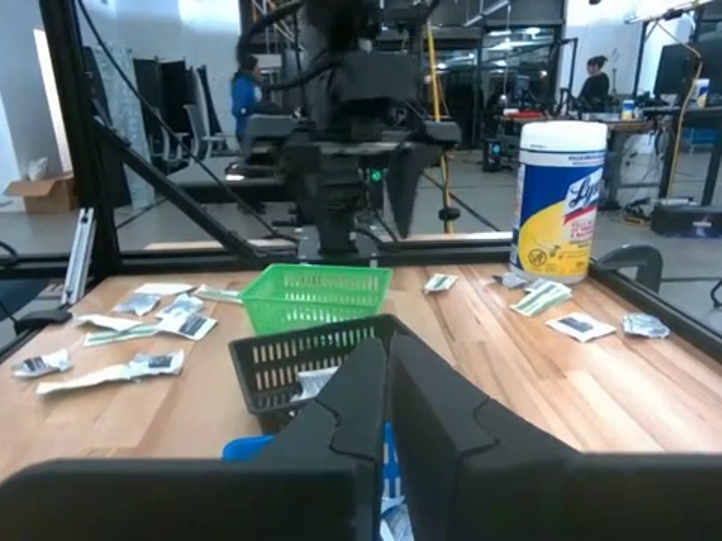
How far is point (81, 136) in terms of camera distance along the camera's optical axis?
685 millimetres

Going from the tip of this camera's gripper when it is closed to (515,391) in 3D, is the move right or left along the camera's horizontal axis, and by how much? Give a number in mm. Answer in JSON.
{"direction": "right", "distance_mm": 131}

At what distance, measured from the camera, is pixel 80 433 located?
0.39m

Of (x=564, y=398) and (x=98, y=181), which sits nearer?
(x=564, y=398)

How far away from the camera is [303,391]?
42.0 centimetres

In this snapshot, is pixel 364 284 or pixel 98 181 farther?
pixel 98 181

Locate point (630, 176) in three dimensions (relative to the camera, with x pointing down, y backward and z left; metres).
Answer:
(-0.710, -3.735, -2.040)

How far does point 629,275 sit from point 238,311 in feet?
1.79

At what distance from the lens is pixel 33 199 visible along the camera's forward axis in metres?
3.80

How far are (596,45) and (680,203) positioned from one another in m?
1.57

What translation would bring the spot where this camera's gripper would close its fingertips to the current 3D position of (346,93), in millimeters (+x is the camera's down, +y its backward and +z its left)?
(-152, -259, 18)

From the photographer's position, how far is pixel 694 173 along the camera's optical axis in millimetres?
3756

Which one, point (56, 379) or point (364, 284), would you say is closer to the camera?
point (56, 379)

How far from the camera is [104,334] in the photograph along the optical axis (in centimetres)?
55.6

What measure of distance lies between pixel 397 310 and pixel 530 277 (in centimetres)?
21.1

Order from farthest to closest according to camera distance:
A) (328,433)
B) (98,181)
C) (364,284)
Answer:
(98,181) > (364,284) > (328,433)

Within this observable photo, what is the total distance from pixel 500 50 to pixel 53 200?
3.88 metres

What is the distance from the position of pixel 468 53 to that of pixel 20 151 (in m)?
3.73

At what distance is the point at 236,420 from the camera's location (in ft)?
1.32

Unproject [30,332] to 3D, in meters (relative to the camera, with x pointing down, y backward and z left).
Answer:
(0.075, -0.563, 0.394)

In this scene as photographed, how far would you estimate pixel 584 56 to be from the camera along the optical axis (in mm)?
3936

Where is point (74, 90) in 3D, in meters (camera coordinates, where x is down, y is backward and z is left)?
(-0.252, -0.666, 0.402)

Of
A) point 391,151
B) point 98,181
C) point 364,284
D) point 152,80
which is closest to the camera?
point 391,151

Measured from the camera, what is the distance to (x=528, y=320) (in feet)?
1.89

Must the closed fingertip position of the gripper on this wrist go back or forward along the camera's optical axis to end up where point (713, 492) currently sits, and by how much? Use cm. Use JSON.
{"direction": "back", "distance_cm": 7.4}

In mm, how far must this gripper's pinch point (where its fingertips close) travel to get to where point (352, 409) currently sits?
41

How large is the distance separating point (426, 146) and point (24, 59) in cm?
461.5
